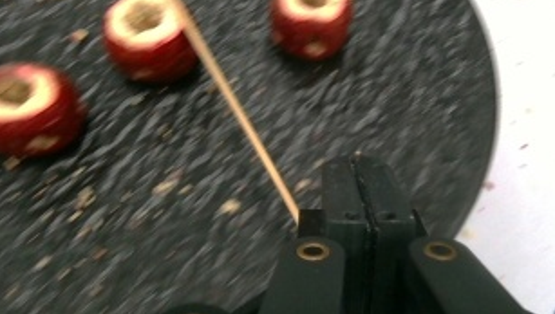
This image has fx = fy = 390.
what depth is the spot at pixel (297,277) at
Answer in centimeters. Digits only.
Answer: 6.4
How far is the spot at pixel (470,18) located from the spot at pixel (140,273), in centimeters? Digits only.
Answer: 14.3
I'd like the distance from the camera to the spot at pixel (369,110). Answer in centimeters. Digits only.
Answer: 13.8
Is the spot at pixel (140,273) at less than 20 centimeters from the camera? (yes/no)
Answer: Yes
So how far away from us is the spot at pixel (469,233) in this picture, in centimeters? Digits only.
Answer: 13.0
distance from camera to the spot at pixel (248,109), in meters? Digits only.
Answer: 0.141
